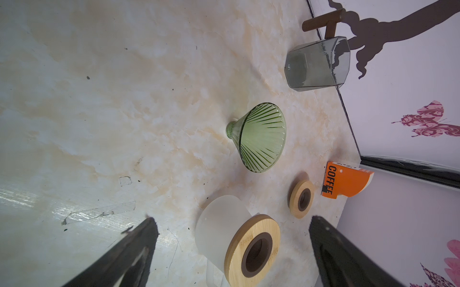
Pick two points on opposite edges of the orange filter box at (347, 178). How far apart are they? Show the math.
True size ~ 8.9 cm
Edge pixels: (344, 195), (351, 166)
Size in the image = sqrt((351 - 344)**2 + (195 - 166)**2) = 30 px
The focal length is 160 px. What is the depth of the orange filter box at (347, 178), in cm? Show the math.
Distance = focal length * true size / size in the image = 160 * 8.9 / 30 = 47.5 cm
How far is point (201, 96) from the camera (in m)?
0.250
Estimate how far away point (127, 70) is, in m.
0.191
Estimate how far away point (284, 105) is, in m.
0.372
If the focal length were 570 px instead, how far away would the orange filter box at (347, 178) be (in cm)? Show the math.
Distance = focal length * true size / size in the image = 570 * 8.9 / 30 = 169.1 cm
